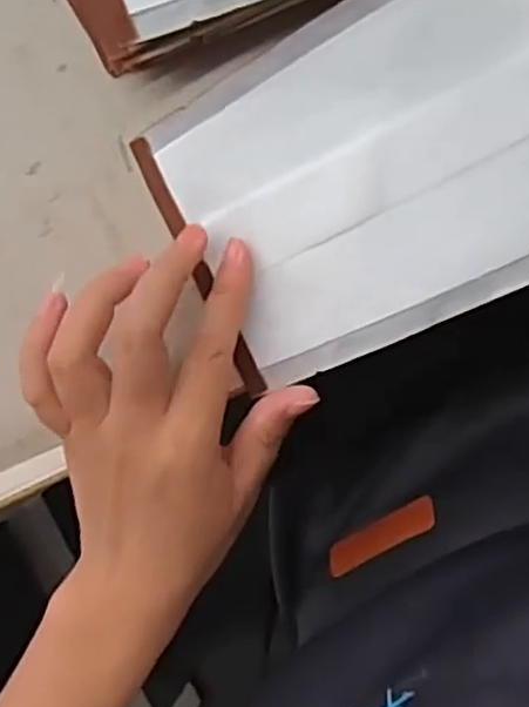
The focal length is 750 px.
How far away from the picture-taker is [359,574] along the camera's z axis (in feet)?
1.394

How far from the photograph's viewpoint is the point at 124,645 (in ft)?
1.141

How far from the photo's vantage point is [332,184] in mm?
304

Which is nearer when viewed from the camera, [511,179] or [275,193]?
[511,179]

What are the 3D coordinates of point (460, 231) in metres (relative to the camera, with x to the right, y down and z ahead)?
(0.079, -0.049, 0.291)

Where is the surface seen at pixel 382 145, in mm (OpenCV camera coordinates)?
(48, -85, 294)

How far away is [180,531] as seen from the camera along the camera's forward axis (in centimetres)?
32.8

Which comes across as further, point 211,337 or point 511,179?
point 211,337

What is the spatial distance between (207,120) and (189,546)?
0.177 meters

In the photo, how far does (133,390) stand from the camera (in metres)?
0.303

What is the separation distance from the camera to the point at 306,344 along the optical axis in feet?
1.060

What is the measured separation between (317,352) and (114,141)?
127 mm

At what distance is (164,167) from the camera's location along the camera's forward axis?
0.324 metres

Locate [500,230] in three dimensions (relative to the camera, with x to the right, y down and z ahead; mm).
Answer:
(94, -49, 287)

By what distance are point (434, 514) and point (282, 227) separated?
0.183 m

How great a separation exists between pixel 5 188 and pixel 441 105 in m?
0.198

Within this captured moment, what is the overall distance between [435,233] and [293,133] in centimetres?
7.3

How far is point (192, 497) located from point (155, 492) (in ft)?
0.051

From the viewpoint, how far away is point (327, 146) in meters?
0.302

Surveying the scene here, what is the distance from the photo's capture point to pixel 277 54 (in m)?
0.299
